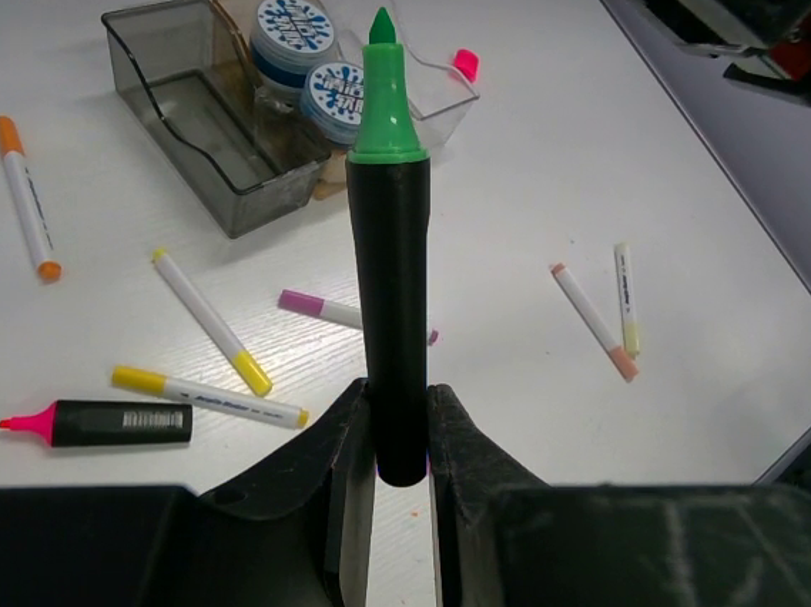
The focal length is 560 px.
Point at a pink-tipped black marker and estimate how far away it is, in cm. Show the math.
Position in the image: (70, 422)
Opposite edges: (94, 401), (94, 445)
Apparent span = 445 - 401 = 44 px
True span: about 2.5 cm
Distance from the camera = focal length * true span / apparent span = 560 * 2.5 / 44 = 31.8 cm
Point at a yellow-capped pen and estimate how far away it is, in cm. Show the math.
Position in the image: (210, 319)
Opposite edges: (155, 251), (267, 392)
Apparent span = sqrt((267 - 155)^2 + (392 - 251)^2) = 180 px
True span: about 12.4 cm
Distance from the camera = focal length * true span / apparent span = 560 * 12.4 / 180 = 38.6 cm
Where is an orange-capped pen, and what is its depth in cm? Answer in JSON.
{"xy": [32, 220], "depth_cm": 35.2}
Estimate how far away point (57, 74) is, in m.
0.408
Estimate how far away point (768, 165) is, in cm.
71.6
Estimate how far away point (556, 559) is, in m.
0.032
